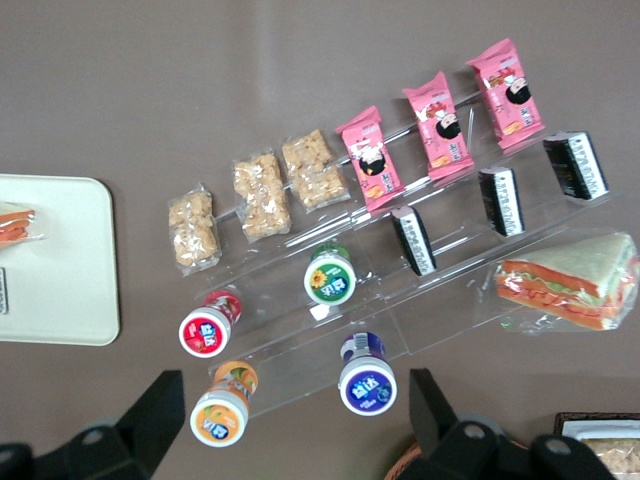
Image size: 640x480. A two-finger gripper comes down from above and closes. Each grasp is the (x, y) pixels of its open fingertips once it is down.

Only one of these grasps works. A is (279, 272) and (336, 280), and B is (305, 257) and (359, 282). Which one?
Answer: B

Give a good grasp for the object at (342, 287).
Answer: [[298, 272], [362, 276]]

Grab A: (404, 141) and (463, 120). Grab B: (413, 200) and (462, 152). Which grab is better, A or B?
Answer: A

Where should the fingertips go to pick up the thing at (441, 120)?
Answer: [[408, 142], [461, 123]]

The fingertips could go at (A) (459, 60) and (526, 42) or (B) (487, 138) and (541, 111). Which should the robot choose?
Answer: B

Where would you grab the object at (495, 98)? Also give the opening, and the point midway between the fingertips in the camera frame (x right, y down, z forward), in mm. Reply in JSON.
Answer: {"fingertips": [[467, 105], [535, 99]], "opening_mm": 89, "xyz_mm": [232, -181, 501]}

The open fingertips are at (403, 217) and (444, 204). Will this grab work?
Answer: No

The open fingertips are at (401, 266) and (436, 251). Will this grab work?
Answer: Yes

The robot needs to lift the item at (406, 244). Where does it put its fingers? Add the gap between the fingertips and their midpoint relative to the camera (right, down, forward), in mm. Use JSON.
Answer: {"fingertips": [[391, 245], [432, 231]], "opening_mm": 50, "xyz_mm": [105, -2, 462]}

